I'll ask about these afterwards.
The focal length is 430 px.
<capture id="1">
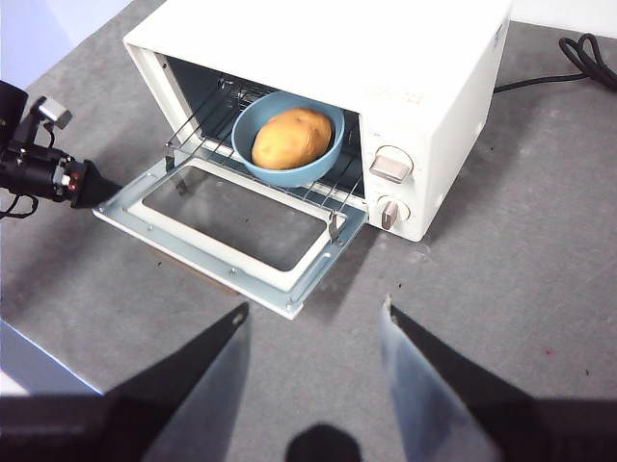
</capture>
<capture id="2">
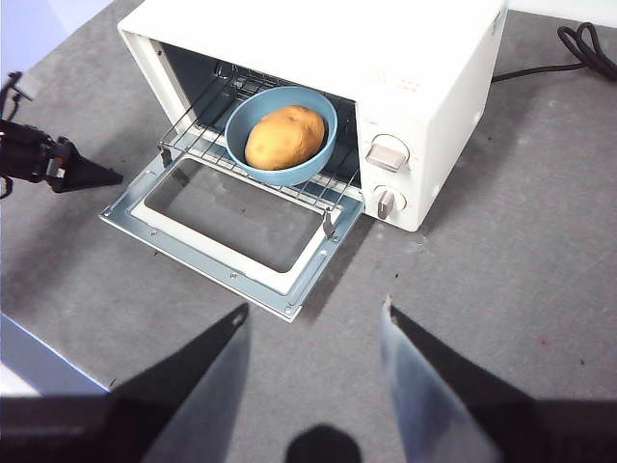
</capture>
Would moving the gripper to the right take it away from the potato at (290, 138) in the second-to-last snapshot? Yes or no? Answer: yes
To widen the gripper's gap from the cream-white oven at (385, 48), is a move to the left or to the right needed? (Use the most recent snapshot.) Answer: left
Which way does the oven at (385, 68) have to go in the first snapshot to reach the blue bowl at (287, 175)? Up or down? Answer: down
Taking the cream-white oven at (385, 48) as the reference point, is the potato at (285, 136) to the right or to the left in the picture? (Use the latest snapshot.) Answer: left
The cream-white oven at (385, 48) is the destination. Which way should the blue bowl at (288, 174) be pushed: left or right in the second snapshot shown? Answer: right
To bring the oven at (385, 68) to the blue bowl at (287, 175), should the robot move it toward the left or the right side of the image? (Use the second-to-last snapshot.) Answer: left
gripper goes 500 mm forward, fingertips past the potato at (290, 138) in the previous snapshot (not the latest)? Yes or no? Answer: yes
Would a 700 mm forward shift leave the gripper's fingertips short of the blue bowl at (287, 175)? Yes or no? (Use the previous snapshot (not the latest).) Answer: no
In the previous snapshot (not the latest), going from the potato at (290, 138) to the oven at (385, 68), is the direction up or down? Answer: up
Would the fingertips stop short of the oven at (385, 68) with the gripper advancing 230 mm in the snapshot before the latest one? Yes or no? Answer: yes
